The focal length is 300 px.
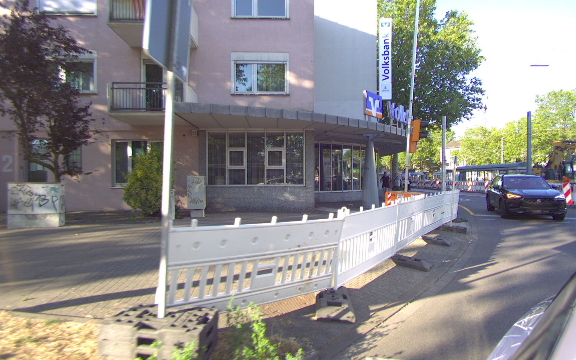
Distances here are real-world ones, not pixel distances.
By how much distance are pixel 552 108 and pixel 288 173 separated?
6999 centimetres

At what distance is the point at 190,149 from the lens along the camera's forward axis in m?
11.1

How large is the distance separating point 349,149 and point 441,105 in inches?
689

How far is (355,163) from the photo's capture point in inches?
659

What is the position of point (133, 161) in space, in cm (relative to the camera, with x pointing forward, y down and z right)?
(873, -41, -442)

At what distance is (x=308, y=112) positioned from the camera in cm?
958

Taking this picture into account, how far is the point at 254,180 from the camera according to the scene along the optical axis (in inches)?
444

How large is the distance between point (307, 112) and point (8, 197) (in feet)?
27.1

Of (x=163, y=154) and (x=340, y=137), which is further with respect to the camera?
(x=340, y=137)

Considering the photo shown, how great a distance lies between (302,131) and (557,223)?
344 inches

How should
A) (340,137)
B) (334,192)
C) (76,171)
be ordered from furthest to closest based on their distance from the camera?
(334,192) → (340,137) → (76,171)

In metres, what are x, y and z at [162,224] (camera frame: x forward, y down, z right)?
(8.20, 1.26, -3.34)

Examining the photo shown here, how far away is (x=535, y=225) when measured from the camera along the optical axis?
9211 millimetres

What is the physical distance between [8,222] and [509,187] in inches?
630

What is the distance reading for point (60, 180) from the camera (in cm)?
903

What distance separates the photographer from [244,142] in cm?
1129

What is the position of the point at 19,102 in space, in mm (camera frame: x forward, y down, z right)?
(8115, -1946, -7203)

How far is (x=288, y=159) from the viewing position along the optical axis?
11.3m

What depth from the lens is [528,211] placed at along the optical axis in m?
10.7

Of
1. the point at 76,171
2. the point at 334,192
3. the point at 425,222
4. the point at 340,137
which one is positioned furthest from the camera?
the point at 334,192

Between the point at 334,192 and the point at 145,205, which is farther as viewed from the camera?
the point at 334,192

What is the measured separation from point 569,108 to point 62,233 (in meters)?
74.9

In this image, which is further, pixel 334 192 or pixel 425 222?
pixel 334 192
